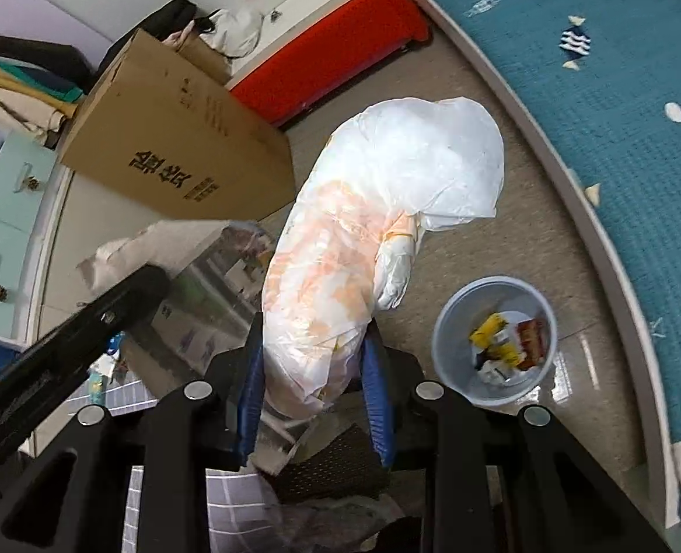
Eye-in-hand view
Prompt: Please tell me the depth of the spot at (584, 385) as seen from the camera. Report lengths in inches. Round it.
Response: 27in

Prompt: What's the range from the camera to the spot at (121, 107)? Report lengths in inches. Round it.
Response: 31in

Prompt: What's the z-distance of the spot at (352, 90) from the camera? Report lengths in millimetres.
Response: 1353mm

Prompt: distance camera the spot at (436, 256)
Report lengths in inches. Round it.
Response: 39in

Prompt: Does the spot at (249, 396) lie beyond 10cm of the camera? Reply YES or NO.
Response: NO

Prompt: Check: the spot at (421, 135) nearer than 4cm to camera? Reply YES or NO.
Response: NO

